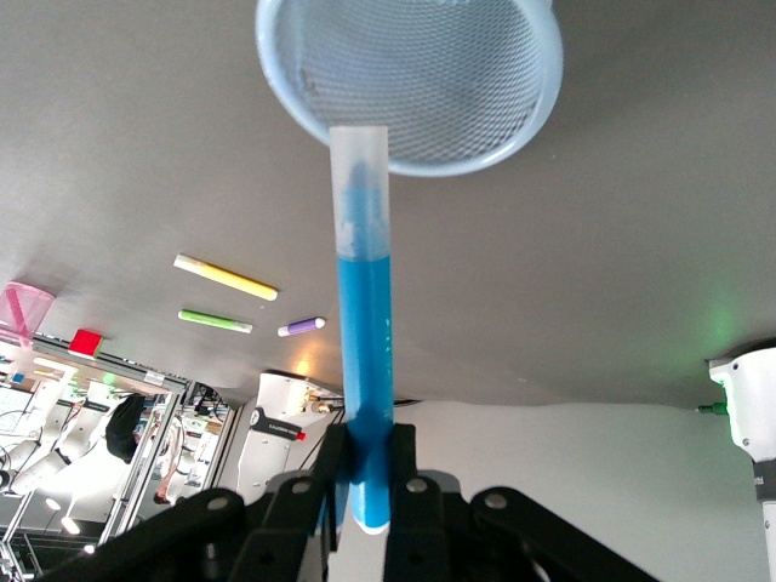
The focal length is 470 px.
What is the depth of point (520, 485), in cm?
89.8
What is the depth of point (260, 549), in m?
0.09
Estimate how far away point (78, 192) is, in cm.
47.0
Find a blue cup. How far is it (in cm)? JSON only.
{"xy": [412, 86], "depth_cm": 17.5}
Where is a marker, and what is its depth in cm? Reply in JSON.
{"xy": [363, 317], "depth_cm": 14.3}
